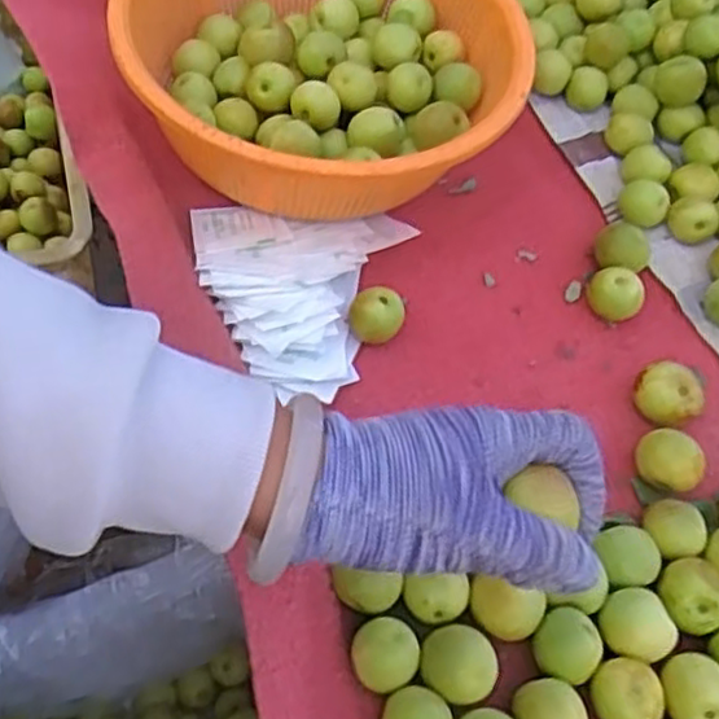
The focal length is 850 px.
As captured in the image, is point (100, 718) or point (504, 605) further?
point (100, 718)

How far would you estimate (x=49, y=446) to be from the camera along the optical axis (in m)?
0.282

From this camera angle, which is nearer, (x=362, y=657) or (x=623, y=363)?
(x=362, y=657)

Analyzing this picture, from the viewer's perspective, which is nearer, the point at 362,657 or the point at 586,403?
the point at 362,657

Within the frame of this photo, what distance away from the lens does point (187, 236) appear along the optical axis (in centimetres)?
52.0

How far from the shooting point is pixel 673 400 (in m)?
0.507

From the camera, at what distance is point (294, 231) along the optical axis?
21.15 inches

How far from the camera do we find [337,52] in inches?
22.35

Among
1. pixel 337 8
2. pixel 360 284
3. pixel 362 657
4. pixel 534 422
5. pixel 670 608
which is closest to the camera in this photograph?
pixel 534 422

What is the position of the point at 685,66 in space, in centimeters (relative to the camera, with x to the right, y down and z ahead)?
(23.1, -20.9, 61.0)

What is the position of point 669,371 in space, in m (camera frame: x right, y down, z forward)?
(0.175, 0.005, 0.507)

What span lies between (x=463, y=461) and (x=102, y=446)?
132 millimetres

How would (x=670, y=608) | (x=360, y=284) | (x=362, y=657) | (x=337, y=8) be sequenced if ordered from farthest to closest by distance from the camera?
(x=337, y=8)
(x=360, y=284)
(x=670, y=608)
(x=362, y=657)

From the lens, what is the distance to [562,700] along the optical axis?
0.408m

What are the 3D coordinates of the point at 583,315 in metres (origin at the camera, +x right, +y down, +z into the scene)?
(0.142, -0.030, 0.560)

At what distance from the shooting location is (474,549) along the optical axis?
0.316 m

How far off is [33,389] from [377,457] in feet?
0.410

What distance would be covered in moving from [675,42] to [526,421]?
422mm

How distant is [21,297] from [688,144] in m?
0.509

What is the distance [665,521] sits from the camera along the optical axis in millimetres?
468

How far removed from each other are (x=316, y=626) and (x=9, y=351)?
0.209 metres

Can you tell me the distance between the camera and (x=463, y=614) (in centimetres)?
43.2

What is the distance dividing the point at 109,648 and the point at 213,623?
0.069 metres
